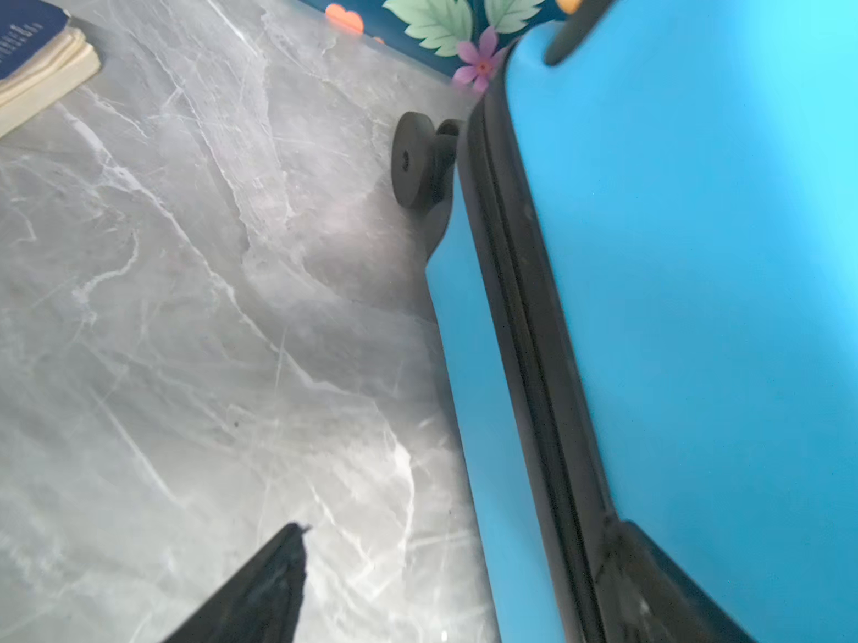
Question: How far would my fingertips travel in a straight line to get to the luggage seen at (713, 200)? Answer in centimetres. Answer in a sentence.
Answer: The gap from the gripper tips to the luggage seen at (713, 200) is around 9.7 cm.

